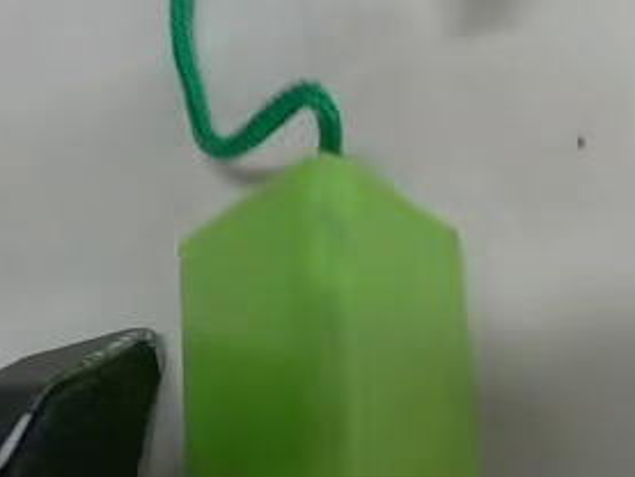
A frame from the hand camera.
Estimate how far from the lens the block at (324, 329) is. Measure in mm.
approximately 82 millimetres
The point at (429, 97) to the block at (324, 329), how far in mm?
approximately 39 millimetres
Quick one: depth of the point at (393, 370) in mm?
approximately 86 millimetres
